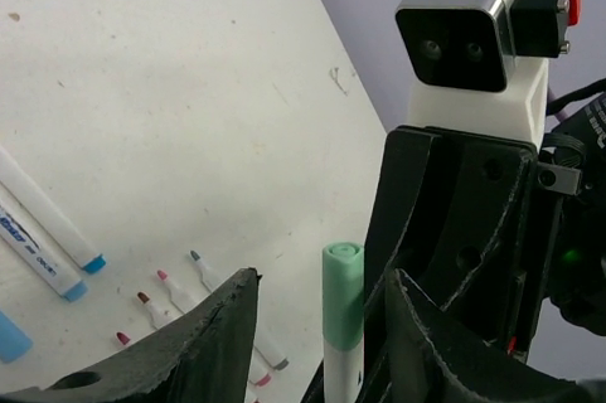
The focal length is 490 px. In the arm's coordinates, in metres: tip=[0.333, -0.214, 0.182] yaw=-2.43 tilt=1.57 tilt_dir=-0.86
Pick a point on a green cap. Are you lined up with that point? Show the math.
Green cap: pixel (343, 258)
Where the gripper would land if lowered vertically: (328, 275)
Offset right in the picture ≈ -0.008 m, ignoring height (the point only appears right of the landing spot because of the viewpoint)
Offset up in the picture ≈ -0.003 m
Picture right, in the arm's axes = (cos(yaw), sin(yaw)) = (cos(-2.43), sin(-2.43)) = (-0.757, -0.653)
Picture up, in the arm's axes = (-sin(yaw), cos(yaw)) = (0.653, -0.757)
Move = offset right × picture right + offset up × picture up = -0.008 × (-0.757, -0.653) + (-0.003) × (0.653, -0.757) = (0.004, 0.007) m
Target = tip + move = (0.333, -0.214) + (0.004, 0.007) = (0.337, -0.207) m
Distance to move = √(0.004² + 0.007²) = 0.008 m
Lined up (within 0.02 m)? 0.008 < 0.02, so yes
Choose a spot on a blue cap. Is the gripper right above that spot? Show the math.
Blue cap: pixel (1, 335)
Where the gripper would land if lowered vertically: (328, 275)
Offset right in the picture ≈ -0.028 m
Offset up in the picture ≈ 0.019 m, ignoring height (the point only appears below the landing spot because of the viewpoint)
Picture right, in the arm's axes = (cos(yaw), sin(yaw)) = (cos(-2.43), sin(-2.43)) = (-0.757, -0.653)
Picture up, in the arm's axes = (-sin(yaw), cos(yaw)) = (0.653, -0.757)
Move = offset right × picture right + offset up × picture up = -0.028 × (-0.757, -0.653) + 0.019 × (0.653, -0.757) = (0.034, 0.004) m
Target = tip + move = (0.333, -0.214) + (0.034, 0.004) = (0.367, -0.210) m
Distance to move = √(0.034² + 0.004²) = 0.034 m
Lined up (within 0.02 m)? 0.034 ≥ 0.02, so no
